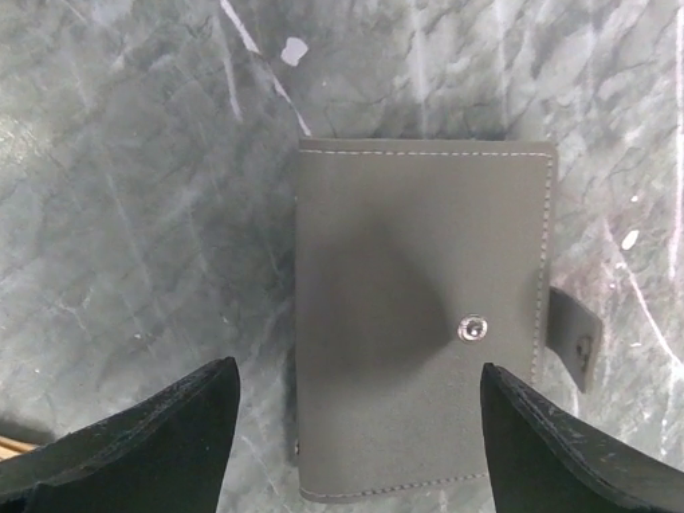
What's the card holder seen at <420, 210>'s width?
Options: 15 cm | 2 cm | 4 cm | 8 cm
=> 8 cm
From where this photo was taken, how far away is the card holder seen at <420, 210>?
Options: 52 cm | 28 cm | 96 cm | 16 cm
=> 16 cm
